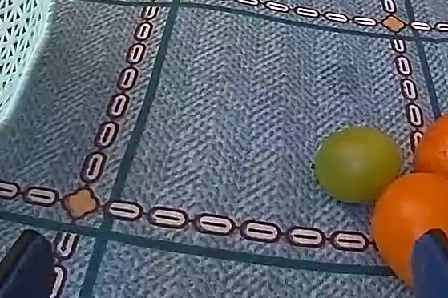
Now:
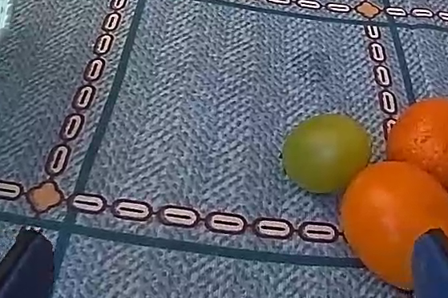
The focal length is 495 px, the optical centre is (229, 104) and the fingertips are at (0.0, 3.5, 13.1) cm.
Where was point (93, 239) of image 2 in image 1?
[130, 245]
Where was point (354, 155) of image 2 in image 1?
[383, 167]
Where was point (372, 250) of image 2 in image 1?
[401, 258]
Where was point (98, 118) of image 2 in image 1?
[132, 126]
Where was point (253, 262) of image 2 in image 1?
[287, 269]
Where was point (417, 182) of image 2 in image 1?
[446, 193]
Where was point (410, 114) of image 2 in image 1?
[436, 128]
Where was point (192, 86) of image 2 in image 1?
[225, 96]
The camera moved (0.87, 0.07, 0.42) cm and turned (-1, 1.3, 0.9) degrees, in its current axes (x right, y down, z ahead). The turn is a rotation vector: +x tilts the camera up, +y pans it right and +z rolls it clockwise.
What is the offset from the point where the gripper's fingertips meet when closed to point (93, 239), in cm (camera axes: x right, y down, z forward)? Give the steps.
Same point in image 1: (130, 245)
Lens distortion: too large to triangulate
Estimated depth ≈ 15.5 cm
Right of the camera ≈ -4.5 cm
Down from the camera ≈ 4.4 cm
From the fingertips = (right, down, depth) − fingertips = (-4.5, 4.4, 15.5) − (0.0, 3.5, 13.1) = (-4.5, 0.9, 2.4) cm
Between the fingers? no
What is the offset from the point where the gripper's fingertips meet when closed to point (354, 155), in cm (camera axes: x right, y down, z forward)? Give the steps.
Same point in image 1: (383, 167)
Lens distortion: too large to triangulate
Estimated depth ≈ 15.6 cm
Right of the camera ≈ 4.1 cm
Down from the camera ≈ 1.7 cm
From the fingertips = (right, down, depth) − fingertips = (4.1, 1.7, 15.6) − (0.0, 3.5, 13.1) = (4.1, -1.8, 2.5) cm
Between the fingers? no
